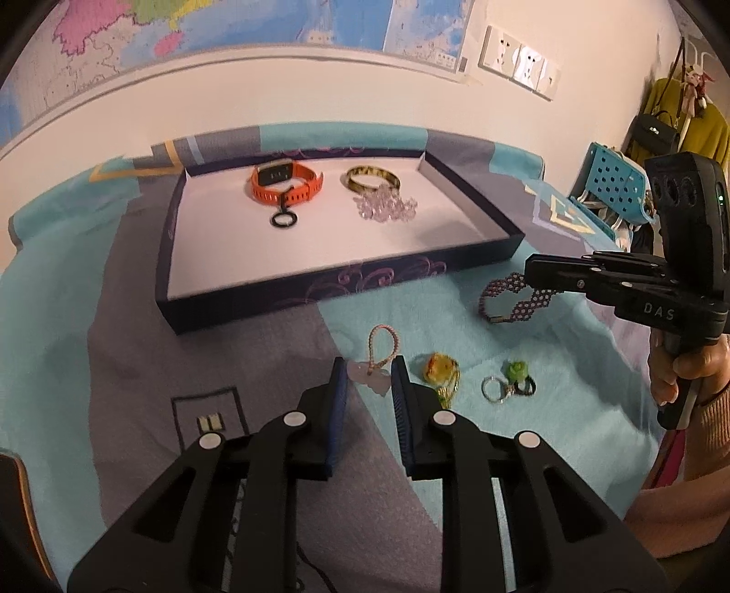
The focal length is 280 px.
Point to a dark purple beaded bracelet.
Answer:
[502, 297]

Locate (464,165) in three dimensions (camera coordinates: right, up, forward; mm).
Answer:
(178, 235, 452)

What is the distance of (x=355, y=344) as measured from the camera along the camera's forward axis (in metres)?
0.17

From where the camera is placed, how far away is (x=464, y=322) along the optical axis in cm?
19.1

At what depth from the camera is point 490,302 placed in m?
0.21

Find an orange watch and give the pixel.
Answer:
(292, 182)

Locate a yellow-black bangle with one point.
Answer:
(372, 178)

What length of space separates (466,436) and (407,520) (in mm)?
76

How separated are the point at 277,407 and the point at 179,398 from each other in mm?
56

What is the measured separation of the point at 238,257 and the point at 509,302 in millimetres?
218

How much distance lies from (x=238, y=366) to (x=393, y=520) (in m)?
0.12

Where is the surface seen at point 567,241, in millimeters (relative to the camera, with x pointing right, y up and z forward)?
(284, 74, 317)

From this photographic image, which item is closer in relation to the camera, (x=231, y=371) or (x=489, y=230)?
(x=231, y=371)

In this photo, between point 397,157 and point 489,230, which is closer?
point 489,230

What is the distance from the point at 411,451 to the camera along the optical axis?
0.07m

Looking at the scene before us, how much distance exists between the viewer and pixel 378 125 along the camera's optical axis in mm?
352

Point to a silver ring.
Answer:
(508, 392)

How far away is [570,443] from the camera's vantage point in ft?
0.44

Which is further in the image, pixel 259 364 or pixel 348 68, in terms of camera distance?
pixel 348 68

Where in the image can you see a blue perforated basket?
(612, 182)

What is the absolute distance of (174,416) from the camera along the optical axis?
0.11m

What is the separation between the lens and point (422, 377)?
157 millimetres

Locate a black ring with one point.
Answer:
(285, 220)
